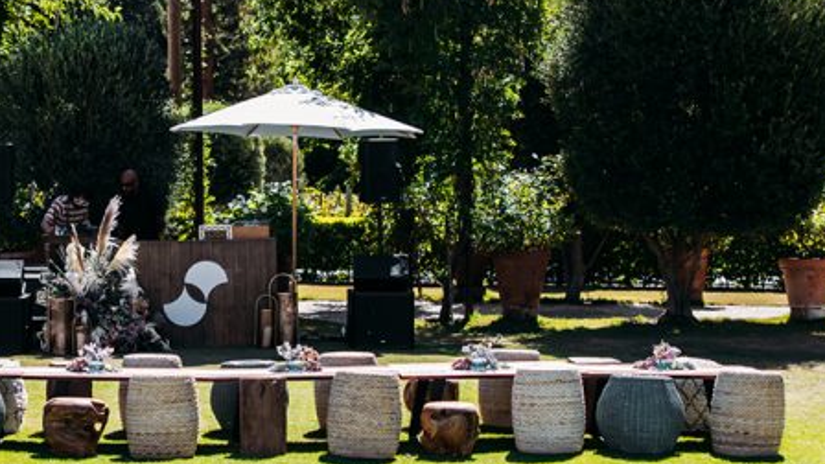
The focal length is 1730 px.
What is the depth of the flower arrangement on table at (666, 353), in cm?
1009.4
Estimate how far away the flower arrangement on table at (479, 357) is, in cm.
1017.2
